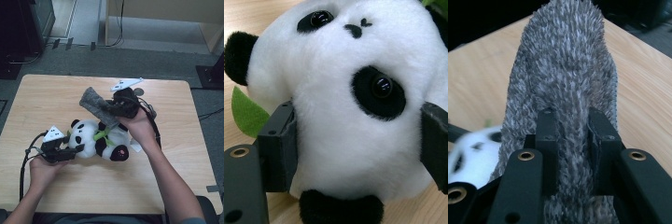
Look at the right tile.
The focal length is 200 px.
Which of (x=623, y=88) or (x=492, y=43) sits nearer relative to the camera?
(x=623, y=88)

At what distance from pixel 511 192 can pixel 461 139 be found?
0.584 feet

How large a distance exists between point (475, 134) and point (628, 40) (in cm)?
36.0

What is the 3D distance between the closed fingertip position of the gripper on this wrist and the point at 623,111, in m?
0.232

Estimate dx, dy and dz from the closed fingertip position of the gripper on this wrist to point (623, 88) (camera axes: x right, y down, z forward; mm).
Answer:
(103, -49, 239)

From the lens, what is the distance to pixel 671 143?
291mm

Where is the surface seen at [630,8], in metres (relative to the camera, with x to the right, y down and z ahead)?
(0.483, -0.710, 1.405)

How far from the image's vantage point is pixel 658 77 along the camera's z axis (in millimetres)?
361

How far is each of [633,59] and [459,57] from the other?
350 mm

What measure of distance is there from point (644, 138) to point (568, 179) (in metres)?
0.244

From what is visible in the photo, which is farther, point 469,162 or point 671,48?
point 671,48

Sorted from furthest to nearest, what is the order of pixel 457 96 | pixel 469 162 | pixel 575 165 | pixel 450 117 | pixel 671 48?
pixel 671 48
pixel 457 96
pixel 450 117
pixel 469 162
pixel 575 165

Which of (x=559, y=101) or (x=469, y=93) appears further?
(x=469, y=93)

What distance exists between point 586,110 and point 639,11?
1554mm

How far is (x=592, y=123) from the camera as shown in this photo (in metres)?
0.086

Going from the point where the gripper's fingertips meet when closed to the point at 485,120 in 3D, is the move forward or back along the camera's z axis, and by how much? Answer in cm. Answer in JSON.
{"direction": "forward", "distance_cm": 21.2}

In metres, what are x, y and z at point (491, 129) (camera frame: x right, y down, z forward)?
(-0.074, 0.019, 0.216)

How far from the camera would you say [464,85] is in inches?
14.56

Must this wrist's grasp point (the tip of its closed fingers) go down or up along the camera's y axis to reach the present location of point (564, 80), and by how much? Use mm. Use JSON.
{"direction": "up", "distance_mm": 22}

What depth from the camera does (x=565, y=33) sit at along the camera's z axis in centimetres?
9.6

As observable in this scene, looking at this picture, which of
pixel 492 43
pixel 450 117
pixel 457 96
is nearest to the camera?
pixel 450 117

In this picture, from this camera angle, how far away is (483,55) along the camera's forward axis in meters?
0.414

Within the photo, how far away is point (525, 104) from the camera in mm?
100

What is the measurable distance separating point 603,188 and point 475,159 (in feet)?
0.470

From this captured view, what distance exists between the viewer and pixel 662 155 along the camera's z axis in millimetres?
281

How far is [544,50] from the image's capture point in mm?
96

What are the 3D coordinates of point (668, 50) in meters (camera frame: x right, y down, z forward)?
(0.711, -0.407, 1.347)
